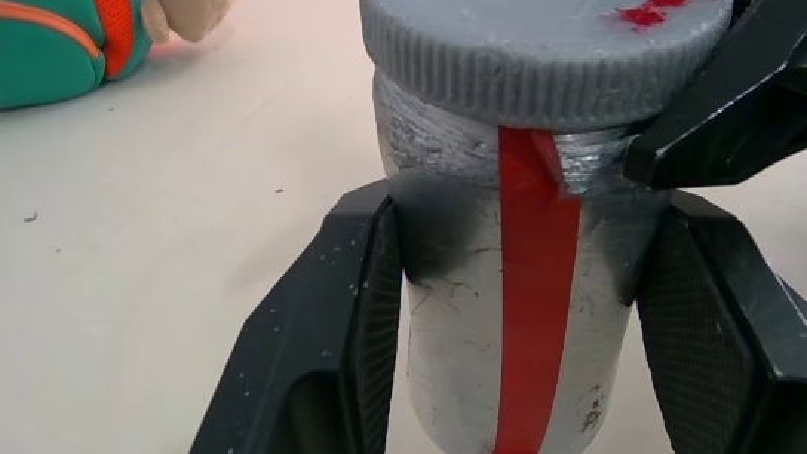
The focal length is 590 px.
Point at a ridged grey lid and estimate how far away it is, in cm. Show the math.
Location: (490, 6)
Endpoints: (361, 0), (720, 34)
Apparent size = sqrt((720 - 361)**2 + (34 - 0)**2) = 361 px
Real size ~ 4.2 cm
Depth = focal length * real size / apparent size = 590 * 4.2 / 361 = 6.9 cm
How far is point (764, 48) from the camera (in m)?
0.065
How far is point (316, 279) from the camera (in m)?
0.069
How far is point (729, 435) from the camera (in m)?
0.063
